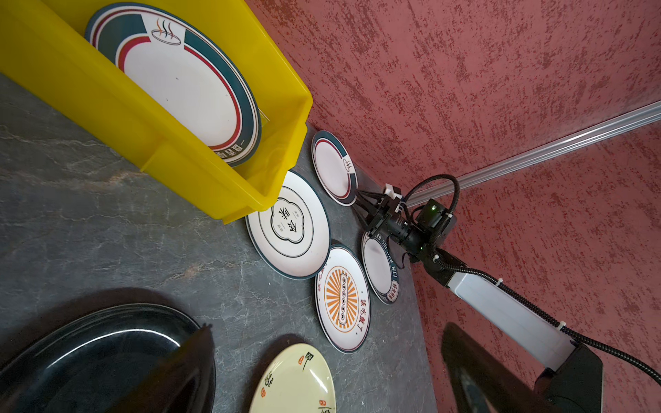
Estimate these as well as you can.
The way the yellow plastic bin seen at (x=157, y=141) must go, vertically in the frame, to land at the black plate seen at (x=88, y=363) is down.
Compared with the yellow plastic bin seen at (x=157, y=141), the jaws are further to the right in the image.
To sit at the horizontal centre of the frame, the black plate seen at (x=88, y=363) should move right.
